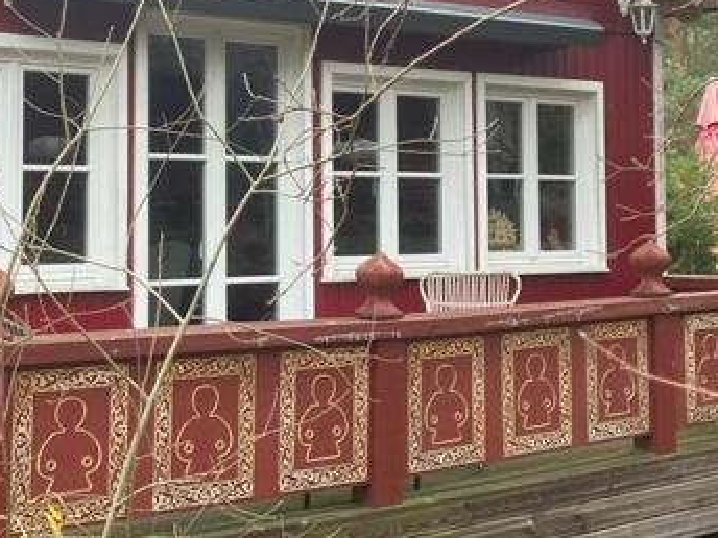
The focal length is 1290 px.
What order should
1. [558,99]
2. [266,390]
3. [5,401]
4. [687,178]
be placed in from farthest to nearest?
1. [687,178]
2. [558,99]
3. [266,390]
4. [5,401]

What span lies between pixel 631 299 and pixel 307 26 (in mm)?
2380

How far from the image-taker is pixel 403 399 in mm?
5622

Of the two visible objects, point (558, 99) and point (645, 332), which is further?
point (558, 99)

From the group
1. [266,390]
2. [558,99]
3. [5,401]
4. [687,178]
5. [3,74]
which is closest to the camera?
[5,401]

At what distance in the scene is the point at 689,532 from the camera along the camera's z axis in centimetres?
710

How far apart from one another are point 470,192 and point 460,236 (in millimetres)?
298

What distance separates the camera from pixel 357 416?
549 cm

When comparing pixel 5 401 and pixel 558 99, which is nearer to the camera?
pixel 5 401

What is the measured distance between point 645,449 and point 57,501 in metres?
3.60

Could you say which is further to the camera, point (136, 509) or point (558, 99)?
point (558, 99)

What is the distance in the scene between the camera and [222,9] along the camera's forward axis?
6696mm

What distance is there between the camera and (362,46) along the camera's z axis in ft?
26.1

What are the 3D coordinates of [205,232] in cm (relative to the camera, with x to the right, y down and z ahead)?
(-87, -21, 731)

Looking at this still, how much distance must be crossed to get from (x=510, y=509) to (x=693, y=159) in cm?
1433

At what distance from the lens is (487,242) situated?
8.74 metres

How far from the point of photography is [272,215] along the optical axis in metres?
7.77

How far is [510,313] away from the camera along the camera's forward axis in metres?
6.07

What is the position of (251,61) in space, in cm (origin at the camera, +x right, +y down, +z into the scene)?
(-63, -123, 754)

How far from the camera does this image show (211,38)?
7311 millimetres

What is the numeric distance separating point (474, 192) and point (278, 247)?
1556 mm

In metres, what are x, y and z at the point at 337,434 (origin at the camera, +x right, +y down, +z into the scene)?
(-0.10, 0.67, 5.41)

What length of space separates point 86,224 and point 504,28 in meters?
2.93
